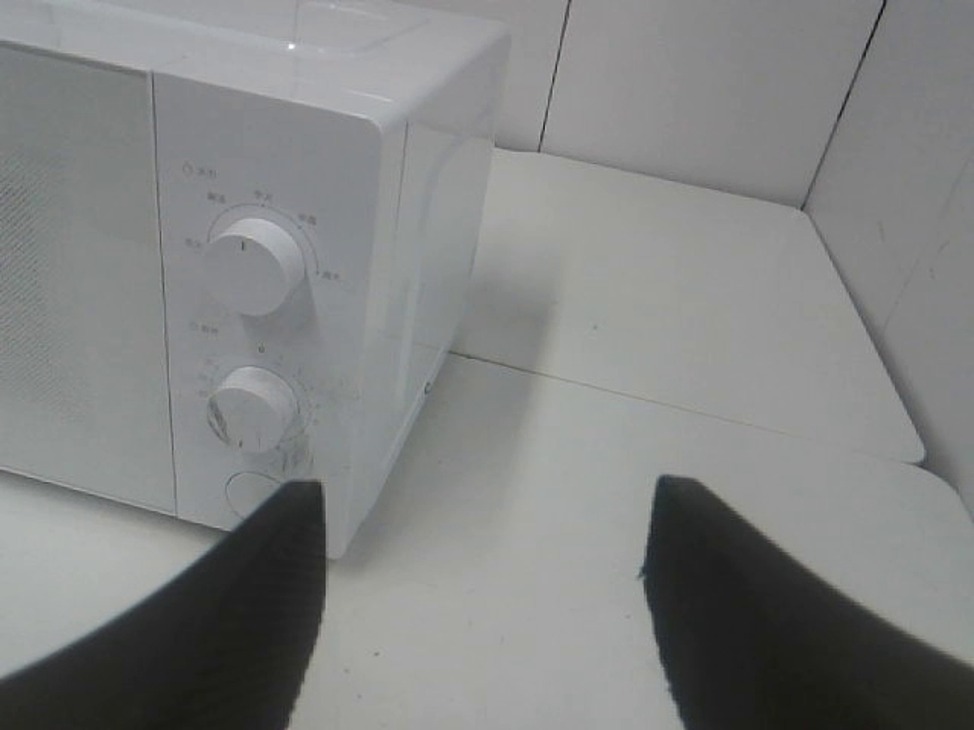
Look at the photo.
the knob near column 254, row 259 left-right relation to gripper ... left
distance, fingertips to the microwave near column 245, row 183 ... 227 millimetres
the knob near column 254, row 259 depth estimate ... 301 millimetres
